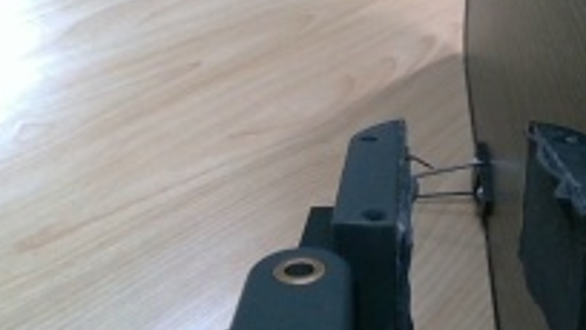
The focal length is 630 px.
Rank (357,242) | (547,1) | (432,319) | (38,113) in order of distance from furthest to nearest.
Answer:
1. (38,113)
2. (432,319)
3. (547,1)
4. (357,242)

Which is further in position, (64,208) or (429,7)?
(429,7)

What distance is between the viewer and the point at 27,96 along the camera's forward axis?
1.145ft

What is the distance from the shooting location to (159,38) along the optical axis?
0.400m

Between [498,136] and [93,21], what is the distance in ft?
0.826

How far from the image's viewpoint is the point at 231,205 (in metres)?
0.324

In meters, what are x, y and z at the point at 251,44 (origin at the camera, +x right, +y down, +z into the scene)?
(-0.025, -0.078, 0.412)

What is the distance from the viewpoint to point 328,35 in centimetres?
43.5

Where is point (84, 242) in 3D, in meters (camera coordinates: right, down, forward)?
(-0.090, 0.034, 0.297)

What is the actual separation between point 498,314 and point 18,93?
0.269m

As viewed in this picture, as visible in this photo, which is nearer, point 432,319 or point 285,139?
point 432,319

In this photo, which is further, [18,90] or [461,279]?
[18,90]

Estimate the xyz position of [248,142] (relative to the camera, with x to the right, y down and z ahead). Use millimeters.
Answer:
(-23, -13, 355)

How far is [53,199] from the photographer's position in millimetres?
310

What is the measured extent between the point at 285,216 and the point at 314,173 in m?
0.035

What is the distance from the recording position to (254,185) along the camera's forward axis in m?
0.334

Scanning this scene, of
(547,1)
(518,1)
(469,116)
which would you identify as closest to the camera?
(547,1)

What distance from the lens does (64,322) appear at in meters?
0.271

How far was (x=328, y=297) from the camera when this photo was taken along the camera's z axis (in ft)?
0.231

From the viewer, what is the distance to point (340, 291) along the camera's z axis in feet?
0.234

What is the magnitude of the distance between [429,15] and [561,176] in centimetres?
41.2

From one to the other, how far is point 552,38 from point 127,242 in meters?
0.207

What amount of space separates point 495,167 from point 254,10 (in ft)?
0.708
